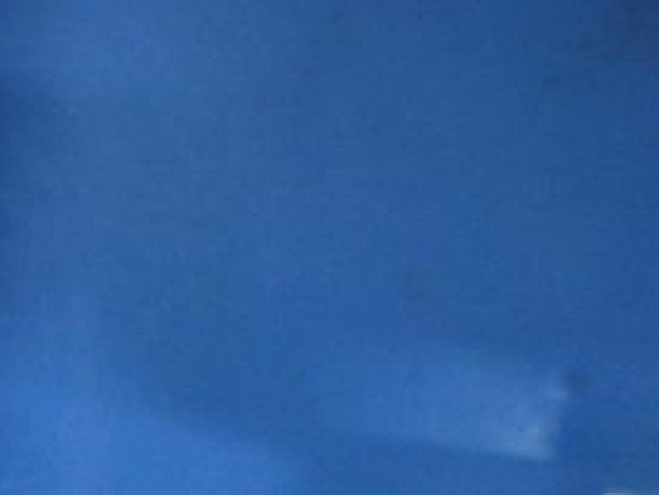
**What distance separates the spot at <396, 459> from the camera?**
18.3 cm

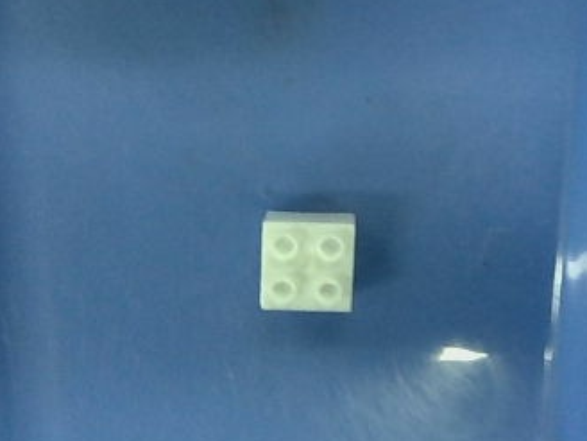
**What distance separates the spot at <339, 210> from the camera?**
30.5 cm

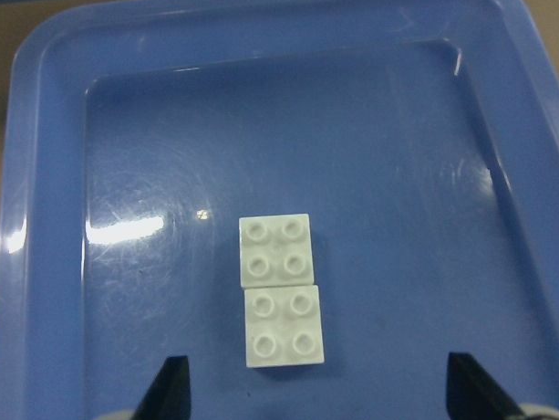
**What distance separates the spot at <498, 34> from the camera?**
22.3 cm

